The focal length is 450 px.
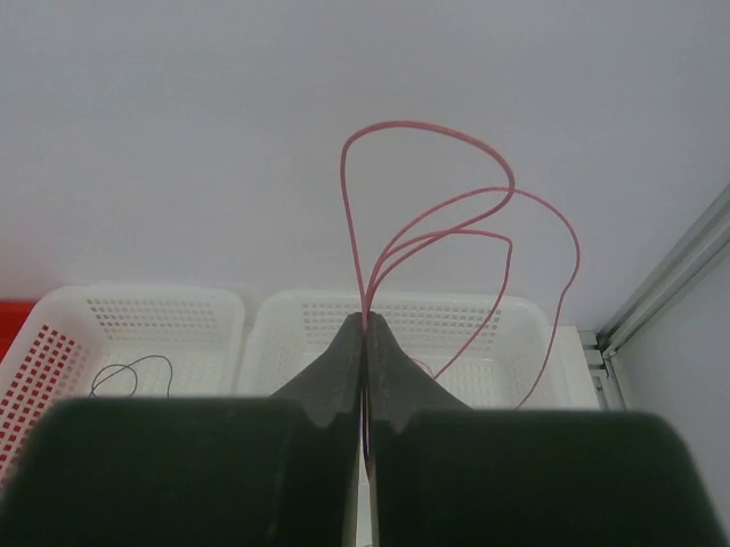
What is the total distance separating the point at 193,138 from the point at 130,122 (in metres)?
0.05

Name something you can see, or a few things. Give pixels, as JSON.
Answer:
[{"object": "red cable", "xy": [428, 127]}]

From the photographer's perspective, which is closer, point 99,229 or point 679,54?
point 679,54

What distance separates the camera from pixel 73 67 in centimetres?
33.0

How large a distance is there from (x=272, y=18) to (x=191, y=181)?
0.587 ft

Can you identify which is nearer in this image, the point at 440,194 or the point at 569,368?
the point at 440,194

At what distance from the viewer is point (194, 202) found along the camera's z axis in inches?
17.42

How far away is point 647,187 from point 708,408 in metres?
0.26

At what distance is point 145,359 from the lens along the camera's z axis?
60.8cm

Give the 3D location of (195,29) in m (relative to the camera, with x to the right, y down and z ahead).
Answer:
(-0.119, -0.174, 0.307)

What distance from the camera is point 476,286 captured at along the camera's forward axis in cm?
55.3

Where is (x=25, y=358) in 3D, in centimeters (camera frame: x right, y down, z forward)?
(-40.0, 9.3, 51.7)

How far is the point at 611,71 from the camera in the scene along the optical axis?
12.86 inches

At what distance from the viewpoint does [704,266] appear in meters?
0.47

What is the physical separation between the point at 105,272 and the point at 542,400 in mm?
540

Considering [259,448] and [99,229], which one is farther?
[99,229]

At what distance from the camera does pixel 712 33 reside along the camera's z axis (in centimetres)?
30.5

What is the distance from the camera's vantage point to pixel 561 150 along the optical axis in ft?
1.26
